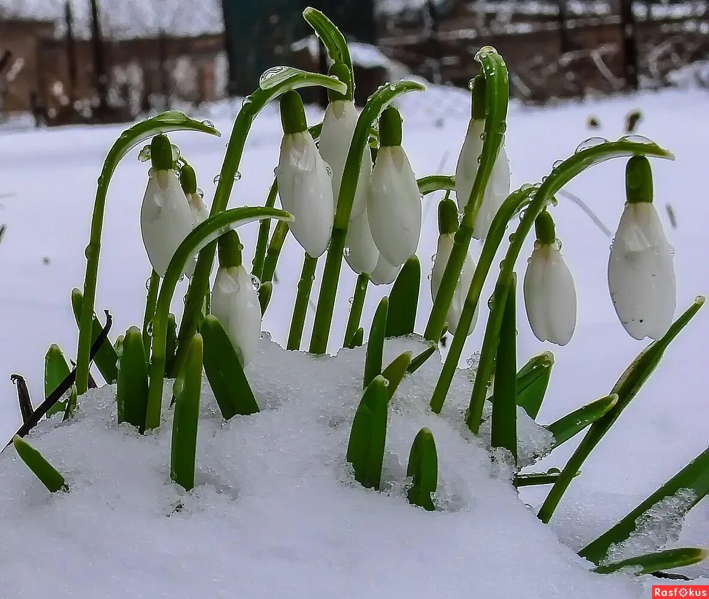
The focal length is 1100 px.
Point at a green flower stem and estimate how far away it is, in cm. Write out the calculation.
Pixel: (227, 175)
Opposite edges: (172, 373), (287, 66)
Size in pixels = √((287 − 172)² + (373 − 66)²) = 328 px
Physical size ≈ 5.2 cm
Depth = focal length × physical size ÷ size in pixels = 1100 × 5.2 ÷ 328 = 17.4 cm
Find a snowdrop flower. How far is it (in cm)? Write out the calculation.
Pixel: (642, 261)
Opposite edges: (635, 156), (647, 336)
Size in pixels = √((647 − 635)² + (336 − 156)²) = 180 px
Physical size ≈ 2.8 cm
Depth = focal length × physical size ÷ size in pixels = 1100 × 2.8 ÷ 180 = 17.1 cm
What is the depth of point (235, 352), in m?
0.18
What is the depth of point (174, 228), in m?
0.18
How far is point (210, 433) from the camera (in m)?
0.19
